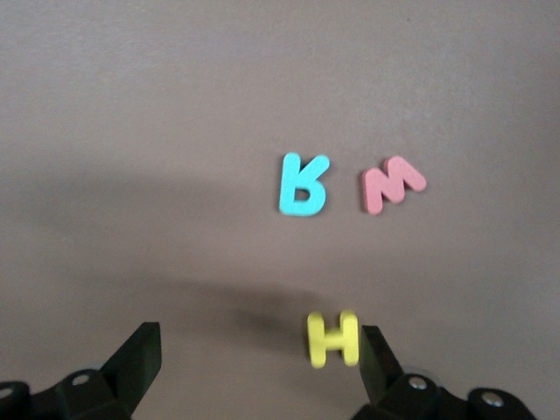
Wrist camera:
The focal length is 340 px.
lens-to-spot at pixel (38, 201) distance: 0.197 m
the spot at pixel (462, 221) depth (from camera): 0.200 m
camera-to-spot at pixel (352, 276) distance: 0.205 m
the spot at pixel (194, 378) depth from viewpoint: 0.216 m
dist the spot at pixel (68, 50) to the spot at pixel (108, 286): 0.136 m
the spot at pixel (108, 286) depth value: 0.205 m
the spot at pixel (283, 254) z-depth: 0.203 m
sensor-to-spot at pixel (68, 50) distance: 0.183 m
